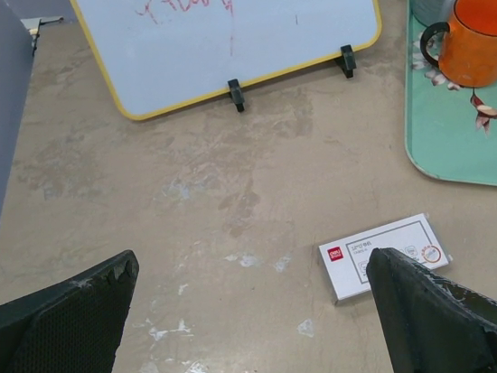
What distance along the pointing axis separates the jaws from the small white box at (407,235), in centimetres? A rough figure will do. 14 cm.
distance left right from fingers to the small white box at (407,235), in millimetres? Right: 129 mm.
